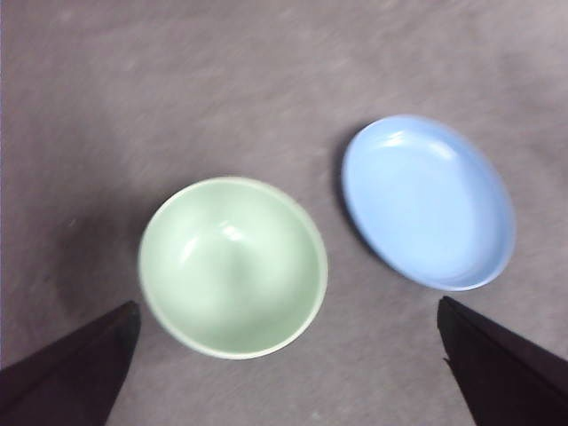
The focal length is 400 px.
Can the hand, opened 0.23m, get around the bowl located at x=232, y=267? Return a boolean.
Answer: true
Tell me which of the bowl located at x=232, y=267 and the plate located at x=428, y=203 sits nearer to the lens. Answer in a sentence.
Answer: Out of the bowl located at x=232, y=267 and the plate located at x=428, y=203, closest to the camera is the bowl.
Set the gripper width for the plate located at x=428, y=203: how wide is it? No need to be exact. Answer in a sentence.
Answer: In reality, the plate located at x=428, y=203 is 20cm wide.
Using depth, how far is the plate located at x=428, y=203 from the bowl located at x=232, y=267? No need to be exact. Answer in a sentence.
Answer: The plate located at x=428, y=203 and the bowl located at x=232, y=267 are 23cm apart.
